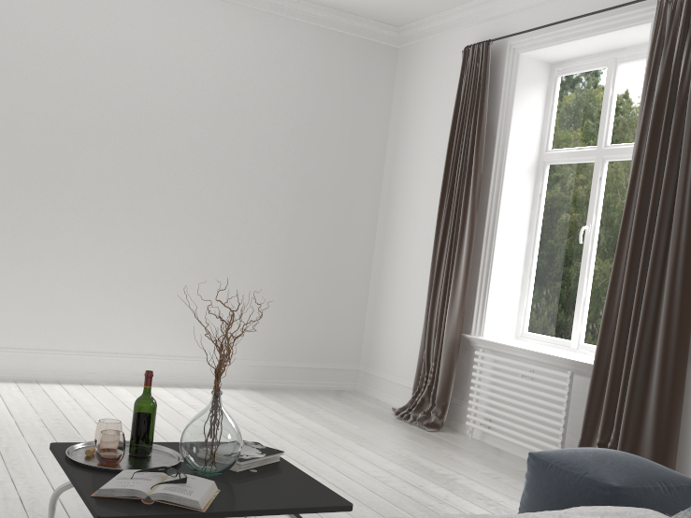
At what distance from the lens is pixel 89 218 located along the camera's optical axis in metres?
5.86

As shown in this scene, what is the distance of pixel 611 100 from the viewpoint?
5.29 metres

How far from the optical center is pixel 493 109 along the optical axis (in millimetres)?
5786

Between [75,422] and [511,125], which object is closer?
[75,422]

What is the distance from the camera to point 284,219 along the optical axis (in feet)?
21.6

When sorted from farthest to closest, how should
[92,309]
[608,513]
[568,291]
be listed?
[92,309]
[568,291]
[608,513]

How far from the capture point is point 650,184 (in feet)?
14.3

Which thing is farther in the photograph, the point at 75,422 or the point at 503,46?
the point at 503,46

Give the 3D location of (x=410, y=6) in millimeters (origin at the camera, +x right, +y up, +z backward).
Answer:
(482, 1888, -6283)

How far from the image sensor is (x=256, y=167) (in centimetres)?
645

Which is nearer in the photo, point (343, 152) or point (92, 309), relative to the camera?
point (92, 309)

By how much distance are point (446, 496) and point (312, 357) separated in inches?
113

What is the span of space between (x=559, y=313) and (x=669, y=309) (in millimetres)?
1372

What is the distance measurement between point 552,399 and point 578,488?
1.77 m

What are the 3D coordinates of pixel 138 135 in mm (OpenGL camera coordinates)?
(-1482, 886, -5998)

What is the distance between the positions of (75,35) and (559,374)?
3.91 meters

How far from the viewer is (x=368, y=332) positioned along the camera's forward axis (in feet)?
22.7

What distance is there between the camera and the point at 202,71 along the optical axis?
6.20m

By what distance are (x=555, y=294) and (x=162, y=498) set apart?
3.73 m

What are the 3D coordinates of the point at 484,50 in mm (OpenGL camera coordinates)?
(956, 1426, -5753)

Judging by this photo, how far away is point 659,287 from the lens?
423cm

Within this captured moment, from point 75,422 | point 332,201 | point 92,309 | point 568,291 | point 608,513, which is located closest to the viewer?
point 608,513

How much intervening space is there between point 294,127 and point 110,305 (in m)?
1.97
